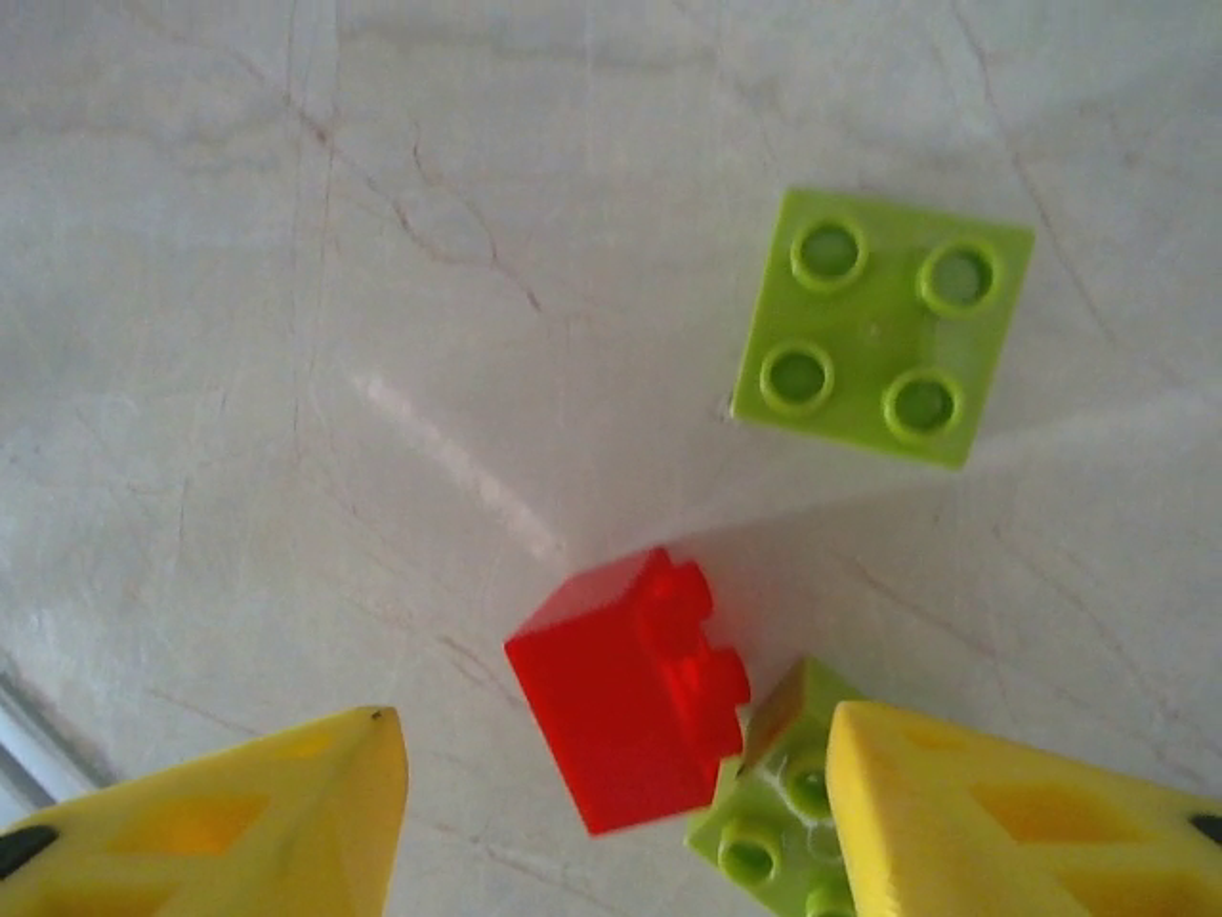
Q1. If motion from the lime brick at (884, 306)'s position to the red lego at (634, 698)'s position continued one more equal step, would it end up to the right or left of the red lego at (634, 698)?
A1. left

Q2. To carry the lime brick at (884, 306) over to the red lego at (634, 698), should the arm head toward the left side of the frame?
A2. yes

